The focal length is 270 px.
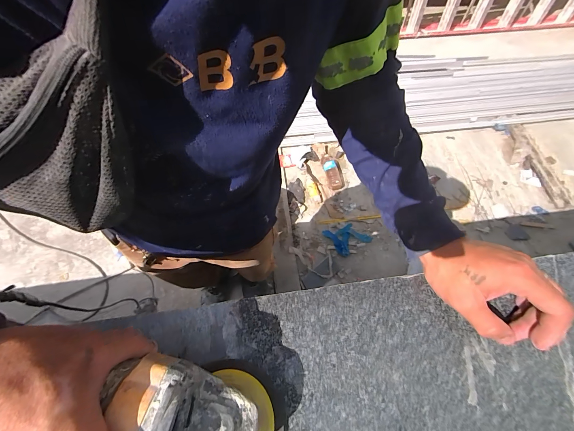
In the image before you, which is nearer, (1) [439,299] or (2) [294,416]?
(2) [294,416]

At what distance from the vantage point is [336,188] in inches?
64.34

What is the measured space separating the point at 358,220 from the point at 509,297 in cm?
133.1

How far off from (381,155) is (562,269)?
0.758 feet

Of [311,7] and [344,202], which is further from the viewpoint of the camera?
[344,202]

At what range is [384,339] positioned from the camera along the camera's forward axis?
10.49 inches

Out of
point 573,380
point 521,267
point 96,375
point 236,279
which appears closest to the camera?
point 96,375

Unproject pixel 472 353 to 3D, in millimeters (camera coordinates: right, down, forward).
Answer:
(180, 134, 261)

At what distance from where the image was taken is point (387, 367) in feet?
0.84

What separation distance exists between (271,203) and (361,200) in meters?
1.26

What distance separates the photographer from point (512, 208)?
1.56 metres

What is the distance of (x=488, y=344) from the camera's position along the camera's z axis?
0.26m

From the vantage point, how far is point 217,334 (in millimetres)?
267

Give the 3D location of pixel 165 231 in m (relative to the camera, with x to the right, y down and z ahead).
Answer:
(-0.162, 0.021, 0.358)

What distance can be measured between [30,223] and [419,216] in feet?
6.94

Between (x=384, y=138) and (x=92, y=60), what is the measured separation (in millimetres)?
274

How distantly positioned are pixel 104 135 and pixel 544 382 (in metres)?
0.42

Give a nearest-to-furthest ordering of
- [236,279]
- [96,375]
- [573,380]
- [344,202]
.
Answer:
[96,375] → [573,380] → [236,279] → [344,202]

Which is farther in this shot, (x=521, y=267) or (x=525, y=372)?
(x=525, y=372)

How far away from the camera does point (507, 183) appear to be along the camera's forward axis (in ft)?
5.42

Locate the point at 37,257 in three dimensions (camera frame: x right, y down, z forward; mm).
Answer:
(-1325, 223, 1427)

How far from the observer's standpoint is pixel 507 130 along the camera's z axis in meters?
1.84

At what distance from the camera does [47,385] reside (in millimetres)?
136
